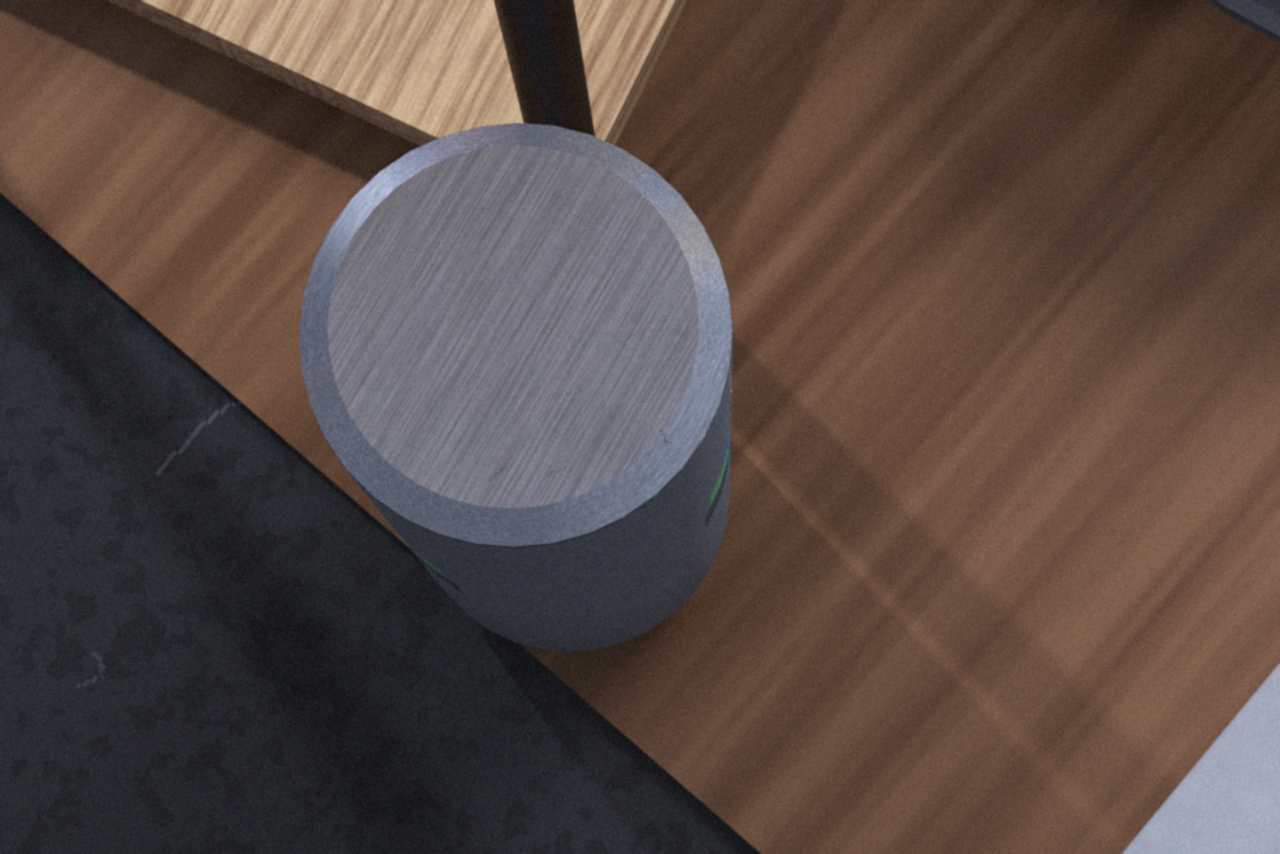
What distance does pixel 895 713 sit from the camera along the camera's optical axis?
451 mm

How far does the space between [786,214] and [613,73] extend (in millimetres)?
38

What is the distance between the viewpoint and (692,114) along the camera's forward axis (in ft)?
1.55

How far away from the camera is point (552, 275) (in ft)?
1.08

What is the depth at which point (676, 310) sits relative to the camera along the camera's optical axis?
0.33m

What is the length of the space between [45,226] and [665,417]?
0.602 ft

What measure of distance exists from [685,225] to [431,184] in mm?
31

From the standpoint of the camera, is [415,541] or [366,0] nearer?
[415,541]

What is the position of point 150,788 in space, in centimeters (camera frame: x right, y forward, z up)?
(-8.2, 45.5, -6.1)

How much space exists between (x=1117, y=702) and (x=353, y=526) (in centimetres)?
13.2

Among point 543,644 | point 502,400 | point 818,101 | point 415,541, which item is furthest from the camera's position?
point 818,101

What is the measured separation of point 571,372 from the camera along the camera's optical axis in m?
0.33

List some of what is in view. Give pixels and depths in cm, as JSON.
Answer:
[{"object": "can", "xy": [530, 378], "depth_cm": 32.7}]

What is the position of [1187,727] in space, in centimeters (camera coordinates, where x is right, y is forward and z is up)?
(9.1, 45.0, -5.0)

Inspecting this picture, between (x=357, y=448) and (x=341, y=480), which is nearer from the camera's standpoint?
(x=357, y=448)

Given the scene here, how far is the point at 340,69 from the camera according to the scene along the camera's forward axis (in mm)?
462

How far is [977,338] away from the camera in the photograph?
1.517ft

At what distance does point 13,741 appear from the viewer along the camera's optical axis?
457 mm
